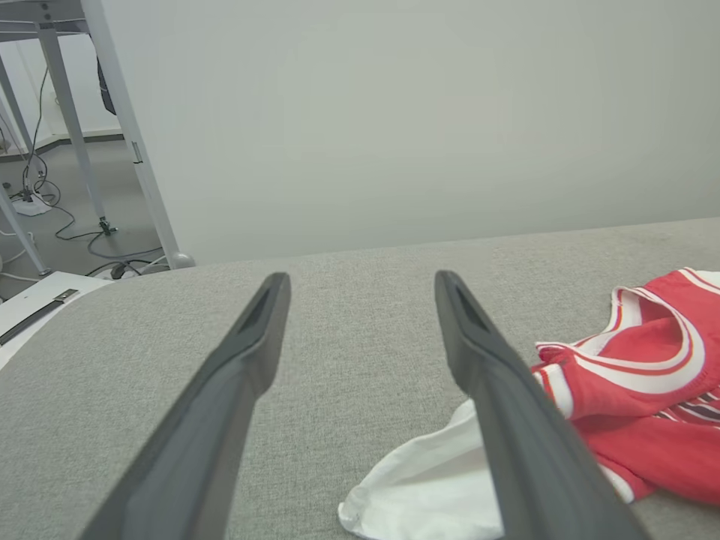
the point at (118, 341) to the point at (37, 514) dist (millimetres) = 139
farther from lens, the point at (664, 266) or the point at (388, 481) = point at (664, 266)
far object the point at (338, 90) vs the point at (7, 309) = point at (7, 309)
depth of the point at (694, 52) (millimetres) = 504
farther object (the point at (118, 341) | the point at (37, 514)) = point at (118, 341)
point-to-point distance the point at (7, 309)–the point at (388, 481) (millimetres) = 776
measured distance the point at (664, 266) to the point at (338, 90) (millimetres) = 446
